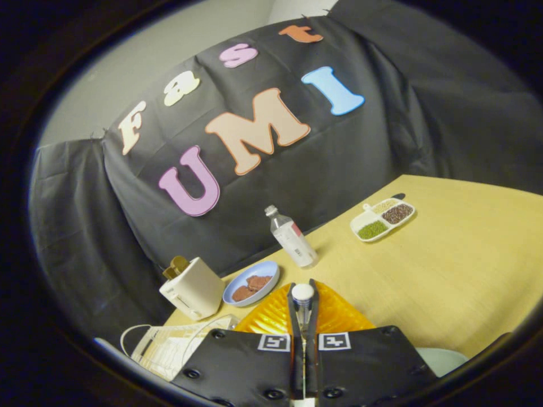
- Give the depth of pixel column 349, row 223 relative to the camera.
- roughly 0.525 meters
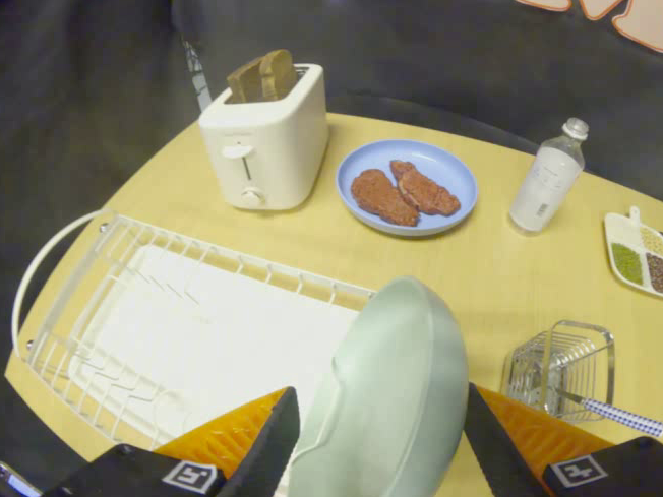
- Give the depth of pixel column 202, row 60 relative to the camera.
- roughly 0.747 meters
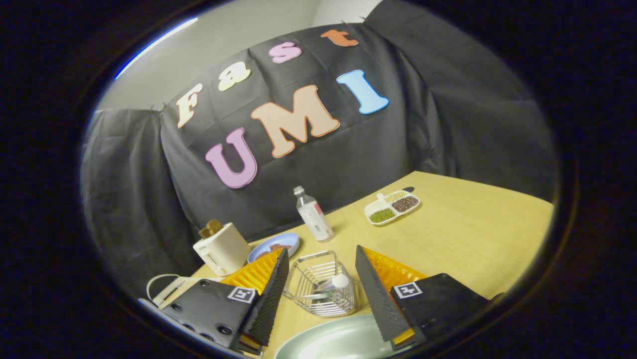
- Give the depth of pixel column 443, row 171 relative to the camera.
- roughly 0.647 meters
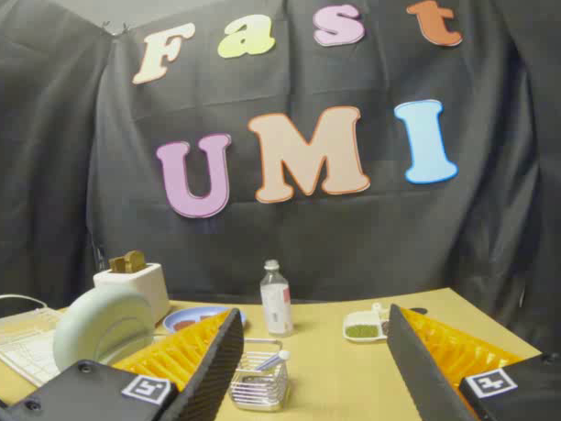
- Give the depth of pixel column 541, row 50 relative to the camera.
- roughly 0.596 meters
